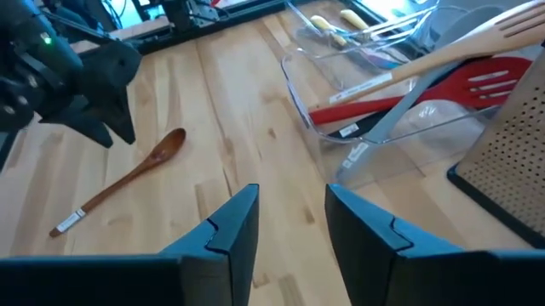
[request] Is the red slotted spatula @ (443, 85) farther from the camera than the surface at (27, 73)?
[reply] Yes
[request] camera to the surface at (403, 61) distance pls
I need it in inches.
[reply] 18.3 inches
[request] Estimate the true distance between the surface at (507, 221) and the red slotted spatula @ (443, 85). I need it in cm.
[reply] 16.0 centimetres
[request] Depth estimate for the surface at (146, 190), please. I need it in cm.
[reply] 38.7 centimetres
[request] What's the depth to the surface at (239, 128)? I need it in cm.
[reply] 43.3 centimetres
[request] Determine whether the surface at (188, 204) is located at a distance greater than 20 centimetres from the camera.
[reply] Yes
